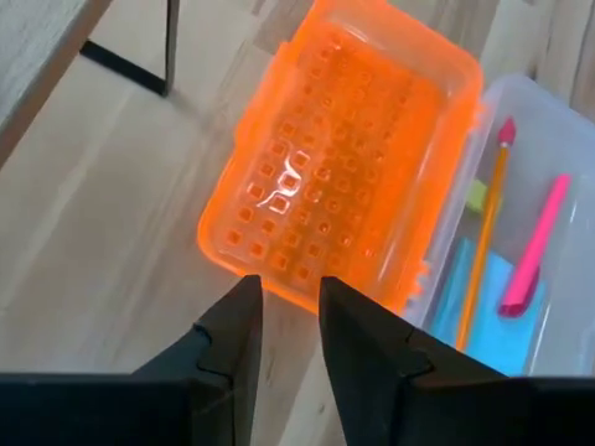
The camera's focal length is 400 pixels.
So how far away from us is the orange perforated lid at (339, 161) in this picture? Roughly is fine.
approximately 0.29 metres
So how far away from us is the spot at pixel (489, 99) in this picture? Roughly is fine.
approximately 0.29 metres
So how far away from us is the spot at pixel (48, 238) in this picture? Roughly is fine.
approximately 0.23 metres
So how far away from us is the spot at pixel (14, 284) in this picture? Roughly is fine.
approximately 0.22 metres
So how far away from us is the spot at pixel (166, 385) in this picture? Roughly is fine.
approximately 0.03 metres
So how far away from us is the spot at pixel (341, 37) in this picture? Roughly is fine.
approximately 0.31 metres
